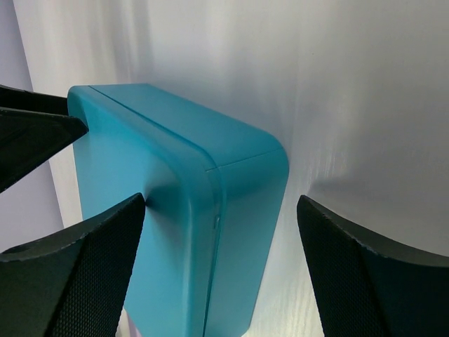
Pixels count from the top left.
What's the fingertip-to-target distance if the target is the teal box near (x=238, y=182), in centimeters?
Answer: About 2.2 cm.
